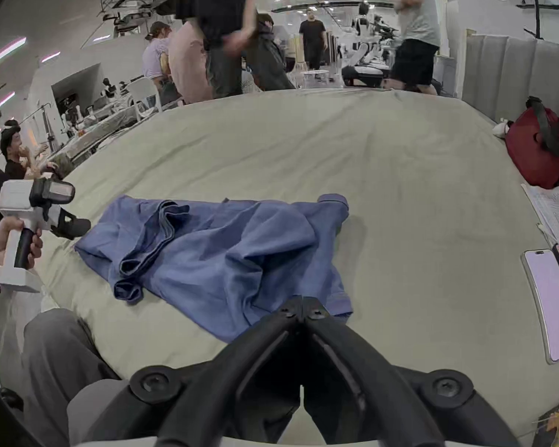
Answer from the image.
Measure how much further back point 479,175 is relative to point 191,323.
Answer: 6.8 cm.
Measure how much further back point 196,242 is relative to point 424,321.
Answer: 7.8 cm.
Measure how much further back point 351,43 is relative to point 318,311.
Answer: 244.7 cm.
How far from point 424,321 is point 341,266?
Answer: 10.0 cm.
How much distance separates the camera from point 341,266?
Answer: 20.9 cm.
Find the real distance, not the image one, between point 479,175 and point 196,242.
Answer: 46.9 cm.
